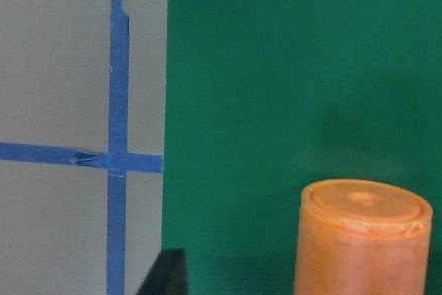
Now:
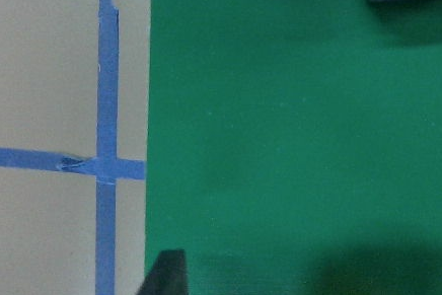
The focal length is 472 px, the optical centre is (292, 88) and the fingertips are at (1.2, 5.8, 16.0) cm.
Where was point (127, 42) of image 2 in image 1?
[137, 45]
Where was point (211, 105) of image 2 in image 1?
[227, 92]
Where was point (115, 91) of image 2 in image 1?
[125, 91]
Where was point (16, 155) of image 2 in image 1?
[32, 150]
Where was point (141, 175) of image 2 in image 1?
[151, 169]
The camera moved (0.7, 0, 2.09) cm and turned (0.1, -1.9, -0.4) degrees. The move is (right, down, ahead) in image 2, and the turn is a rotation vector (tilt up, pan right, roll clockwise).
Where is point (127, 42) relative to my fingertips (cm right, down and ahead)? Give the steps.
Same point in image 1: (137, 45)
Lens distortion: small
With the camera's turn undone = (137, 45) rotated by (-0.1, 1.9, 0.4) degrees = (154, 45)
Parallax in x = 154 - 127 = 27 px
Pixels from centre = 154 - 292 = -138 px
Depth = (focal length * move right - pixels from centre * move ahead) / parallax = (472 * 0.7 - (-138) * 2.09) / 27 = (330.4 - (-288.42)) / 27 = 618.82 / 27 = 22.9 cm
Right of the camera = (x - centre x) * depth / focal length = (127 - 292) * 22.9 / 472 = -8.0 cm
Down from the camera = (y - centre y) * depth / focal length = (42 - 88) * 22.9 / 472 = -2.2 cm
From the fingertips = (right, down, depth) - fingertips = (-8.0, -2.2, 22.9) - (1.2, 5.8, 16.0) = (-9.2, -8.0, 6.9) cm
Between the fingers? no
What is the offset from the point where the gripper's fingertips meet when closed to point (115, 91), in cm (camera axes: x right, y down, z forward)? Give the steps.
Same point in image 1: (125, 91)
Lens distortion: small
With the camera's turn undone = (125, 91) rotated by (-0.1, 1.9, 0.4) degrees = (142, 91)
Parallax in x = 142 - 115 = 27 px
Pixels from centre = 142 - 292 = -150 px
Depth = (focal length * move right - pixels from centre * move ahead) / parallax = (472 * 0.7 - (-150) * 2.09) / 27 = (330.4 - (-313.5)) / 27 = 643.9 / 27 = 23.8 cm
Right of the camera = (x - centre x) * depth / focal length = (115 - 292) * 23.8 / 472 = -8.9 cm
Down from the camera = (y - centre y) * depth / focal length = (91 - 88) * 23.8 / 472 = 0.2 cm
From the fingertips = (right, down, depth) - fingertips = (-8.9, 0.2, 23.8) - (1.2, 5.8, 16.0) = (-10.1, -5.6, 7.8) cm
Between the fingers? no
